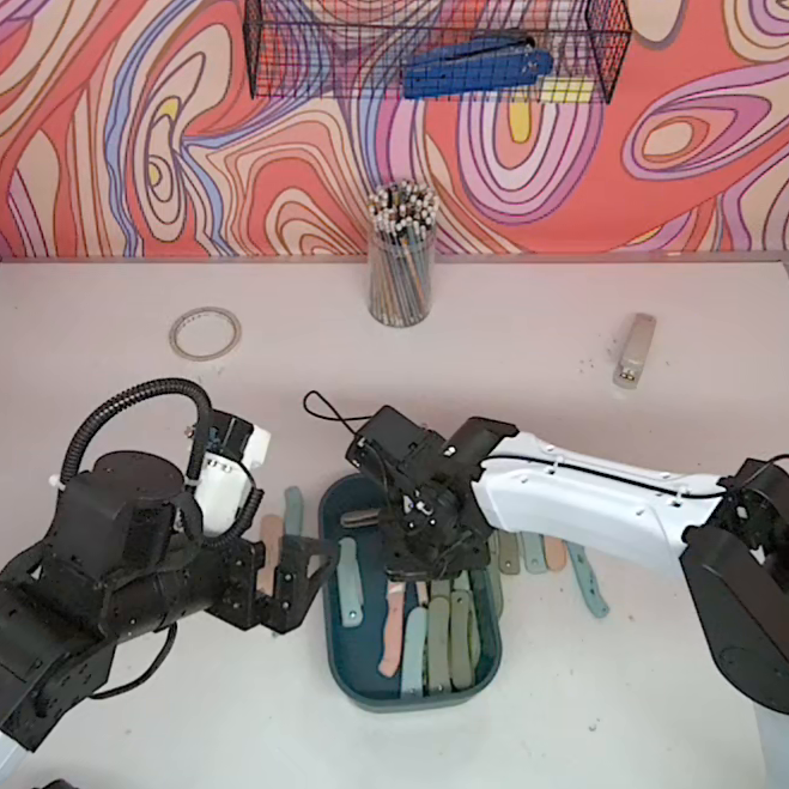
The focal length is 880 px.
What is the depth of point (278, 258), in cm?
127.0
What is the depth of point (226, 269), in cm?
125.1
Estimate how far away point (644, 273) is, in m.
1.25
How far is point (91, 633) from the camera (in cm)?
52.5
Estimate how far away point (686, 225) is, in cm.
124.3
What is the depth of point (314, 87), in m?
1.07
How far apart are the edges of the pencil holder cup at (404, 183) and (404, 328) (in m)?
0.20
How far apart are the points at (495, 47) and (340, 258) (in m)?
0.44
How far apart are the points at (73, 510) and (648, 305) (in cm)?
87.6
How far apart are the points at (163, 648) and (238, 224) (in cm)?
71.3
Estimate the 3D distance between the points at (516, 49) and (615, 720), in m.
0.67
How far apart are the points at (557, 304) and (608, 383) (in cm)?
14.3
